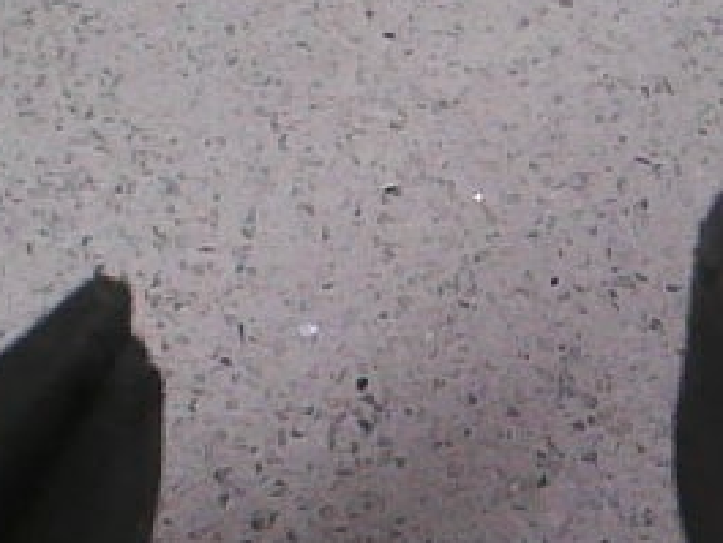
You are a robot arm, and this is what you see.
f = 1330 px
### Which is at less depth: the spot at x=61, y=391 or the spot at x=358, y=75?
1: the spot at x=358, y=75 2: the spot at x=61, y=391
2

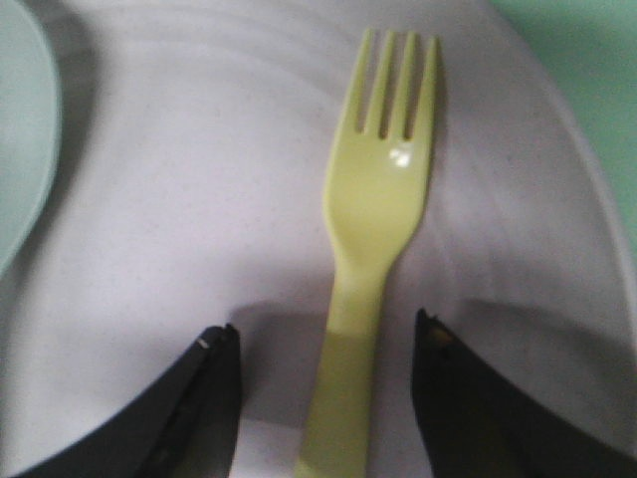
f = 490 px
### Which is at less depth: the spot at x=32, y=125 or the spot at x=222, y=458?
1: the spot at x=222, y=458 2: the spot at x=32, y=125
1

